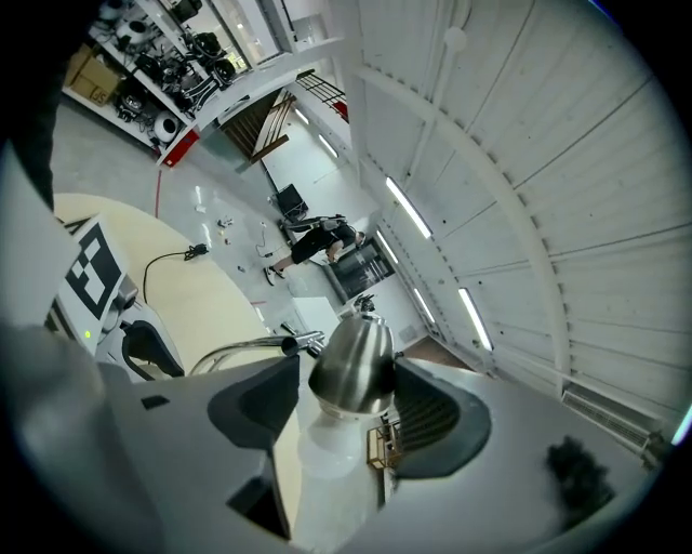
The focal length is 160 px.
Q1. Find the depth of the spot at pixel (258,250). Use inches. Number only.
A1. 100.1

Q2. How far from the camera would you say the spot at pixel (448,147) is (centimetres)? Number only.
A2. 142.3

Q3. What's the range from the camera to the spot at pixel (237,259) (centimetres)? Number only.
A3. 188.3

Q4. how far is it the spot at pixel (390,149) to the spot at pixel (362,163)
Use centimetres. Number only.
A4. 111.8

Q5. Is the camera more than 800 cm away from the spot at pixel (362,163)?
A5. no

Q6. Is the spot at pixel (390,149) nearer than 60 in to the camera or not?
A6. no

